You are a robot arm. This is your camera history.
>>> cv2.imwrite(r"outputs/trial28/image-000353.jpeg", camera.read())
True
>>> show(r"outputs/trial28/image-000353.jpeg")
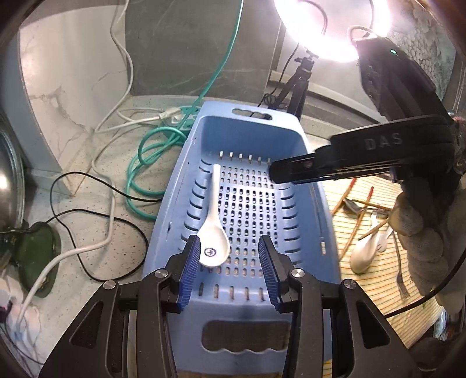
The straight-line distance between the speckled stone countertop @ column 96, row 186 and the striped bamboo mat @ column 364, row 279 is 18.0 in.
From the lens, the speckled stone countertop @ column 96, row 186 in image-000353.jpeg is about 10.1 in away.
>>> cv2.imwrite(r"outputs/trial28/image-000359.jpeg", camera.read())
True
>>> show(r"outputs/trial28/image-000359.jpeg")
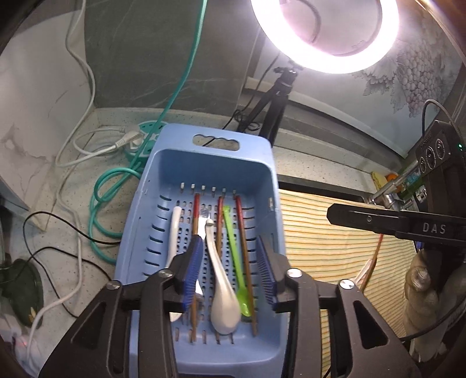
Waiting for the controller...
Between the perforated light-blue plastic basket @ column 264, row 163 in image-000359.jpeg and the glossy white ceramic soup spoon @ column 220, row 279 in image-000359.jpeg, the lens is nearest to the glossy white ceramic soup spoon.
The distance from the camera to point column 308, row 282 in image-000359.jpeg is 2.6 in.
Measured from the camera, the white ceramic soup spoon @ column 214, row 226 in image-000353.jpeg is 8.8 in away.
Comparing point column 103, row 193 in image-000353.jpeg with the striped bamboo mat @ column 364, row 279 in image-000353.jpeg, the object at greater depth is point column 103, row 193 in image-000353.jpeg.
